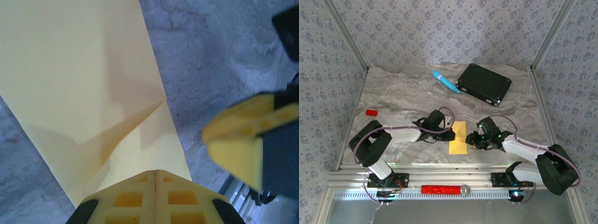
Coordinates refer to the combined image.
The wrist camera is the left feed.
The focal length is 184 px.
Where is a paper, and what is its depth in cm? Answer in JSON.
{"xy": [84, 70], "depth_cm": 10.7}
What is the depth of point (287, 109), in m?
0.116
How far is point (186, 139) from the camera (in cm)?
17.5
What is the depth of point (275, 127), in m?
0.103
